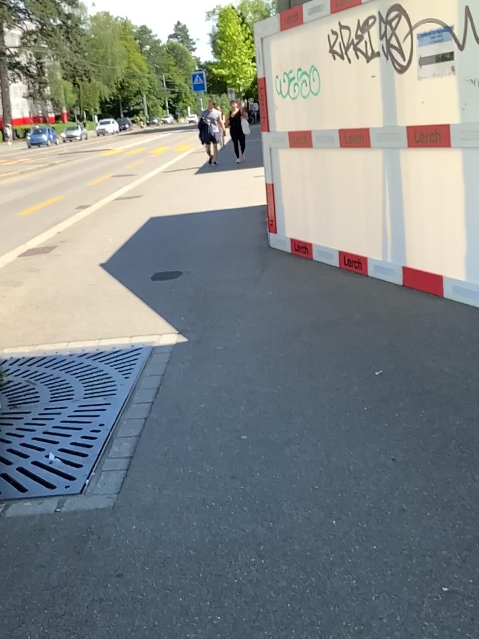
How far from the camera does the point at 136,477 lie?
320 centimetres

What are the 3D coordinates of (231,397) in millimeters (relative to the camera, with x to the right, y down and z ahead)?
(-37, 378, 3951)

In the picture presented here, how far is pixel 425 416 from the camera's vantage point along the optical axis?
11.4ft

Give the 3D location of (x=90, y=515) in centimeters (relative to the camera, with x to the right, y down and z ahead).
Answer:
(-53, 70, 294)

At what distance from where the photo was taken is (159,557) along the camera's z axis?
262cm

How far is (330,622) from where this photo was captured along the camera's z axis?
2.21 meters

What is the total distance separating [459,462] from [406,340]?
5.03 feet

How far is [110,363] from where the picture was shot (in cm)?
481

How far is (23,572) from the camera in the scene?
262 cm

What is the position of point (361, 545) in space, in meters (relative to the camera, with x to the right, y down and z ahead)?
(0.38, 0.70, 2.55)

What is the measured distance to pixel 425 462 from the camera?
3.06 m

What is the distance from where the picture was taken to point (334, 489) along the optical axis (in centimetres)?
294

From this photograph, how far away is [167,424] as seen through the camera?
12.2 feet
